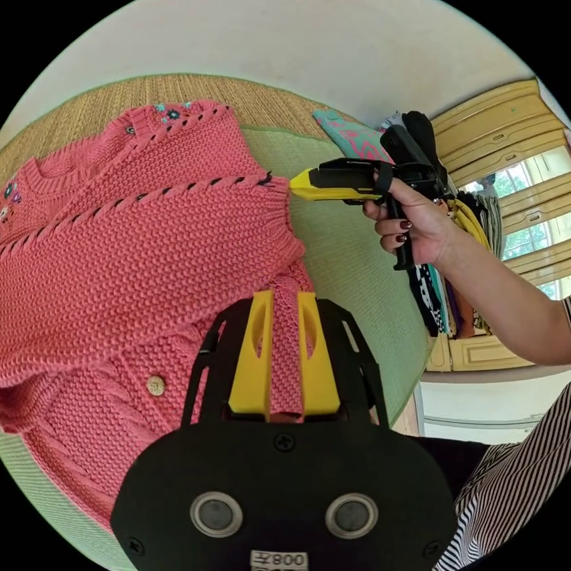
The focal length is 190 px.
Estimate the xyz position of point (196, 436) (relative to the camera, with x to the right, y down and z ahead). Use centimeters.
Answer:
(-2.8, 4.7, 4.3)

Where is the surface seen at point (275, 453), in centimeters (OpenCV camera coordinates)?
(-0.3, 4.8, 4.0)

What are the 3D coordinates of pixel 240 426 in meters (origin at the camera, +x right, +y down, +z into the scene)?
(-0.014, 0.044, 0.048)

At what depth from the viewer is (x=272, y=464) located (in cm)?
3.7

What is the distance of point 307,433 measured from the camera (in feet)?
0.15

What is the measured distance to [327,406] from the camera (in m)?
0.06

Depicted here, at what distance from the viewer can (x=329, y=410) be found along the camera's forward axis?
0.192ft

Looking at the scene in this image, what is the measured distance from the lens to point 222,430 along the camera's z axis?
4.6 cm

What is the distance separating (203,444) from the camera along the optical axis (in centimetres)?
4.1

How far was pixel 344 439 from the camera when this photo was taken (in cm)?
4.3

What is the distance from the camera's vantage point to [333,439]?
4.3 centimetres

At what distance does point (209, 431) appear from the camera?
0.147ft
